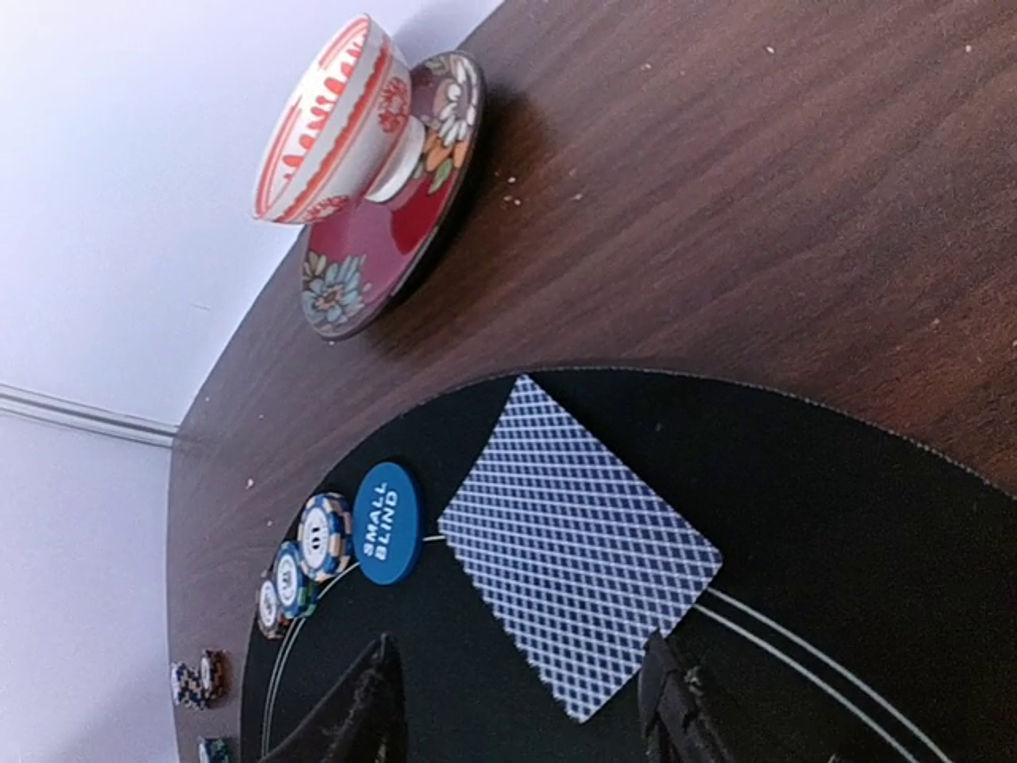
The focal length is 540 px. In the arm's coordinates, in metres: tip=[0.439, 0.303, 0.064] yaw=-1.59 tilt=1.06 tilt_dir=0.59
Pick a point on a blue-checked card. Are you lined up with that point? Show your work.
Blue-checked card: at (583, 565)
Spot straight below the gripper: (642, 642)
Gap right in the picture ≈ -0.017 m
Gap up in the picture ≈ 0.021 m
Picture right, in the arm's axes = (cos(yaw), sin(yaw)) = (cos(-1.59), sin(-1.59)) = (-0.019, -1.000)
Picture up, in the arm's axes = (-sin(yaw), cos(yaw)) = (1.000, -0.019)
Move = gap right × picture right + gap up × picture up = -0.017 × (-0.019, -1.000) + 0.021 × (1.000, -0.019) = (0.021, 0.017) m
Goal = tip + move = (0.439, 0.303) + (0.021, 0.017) = (0.460, 0.320) m
Length of the move = √(0.021² + 0.017²) = 0.027 m
Lined up (within 0.02 m)? 0.027 ≥ 0.02, so no
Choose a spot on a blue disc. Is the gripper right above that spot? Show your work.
Blue disc: at (390, 504)
Spot straight below the gripper: (642, 642)
Gap right in the picture ≈ -0.105 m
Gap up in the picture ≈ 0.046 m
Picture right, in the arm's axes = (cos(yaw), sin(yaw)) = (cos(-1.59), sin(-1.59)) = (-0.019, -1.000)
Picture up, in the arm's axes = (-sin(yaw), cos(yaw)) = (1.000, -0.019)
Move = gap right × picture right + gap up × picture up = -0.105 × (-0.019, -1.000) + 0.046 × (1.000, -0.019) = (0.048, 0.104) m
Goal = tip + move = (0.439, 0.303) + (0.048, 0.104) = (0.487, 0.407) m
Length of the move = √(0.048² + 0.104²) = 0.115 m
Lined up (within 0.02 m)? 0.115 ≥ 0.02, so no
